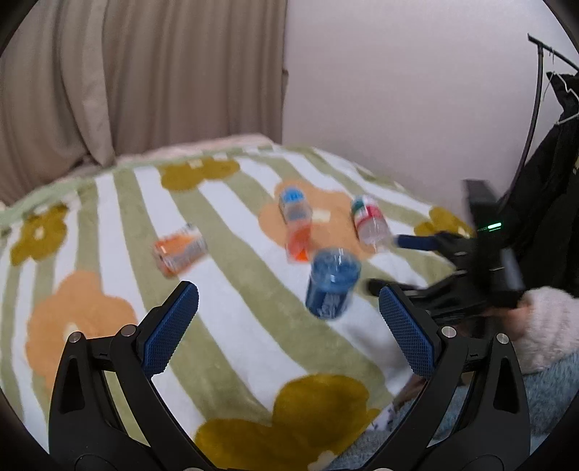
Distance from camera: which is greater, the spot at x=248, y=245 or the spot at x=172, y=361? The spot at x=248, y=245.
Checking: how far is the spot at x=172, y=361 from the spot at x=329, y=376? 185 mm.
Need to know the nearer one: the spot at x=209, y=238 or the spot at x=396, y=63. The spot at x=209, y=238.
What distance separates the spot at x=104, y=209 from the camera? 410 mm.
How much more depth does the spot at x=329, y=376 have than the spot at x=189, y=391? 37 mm.
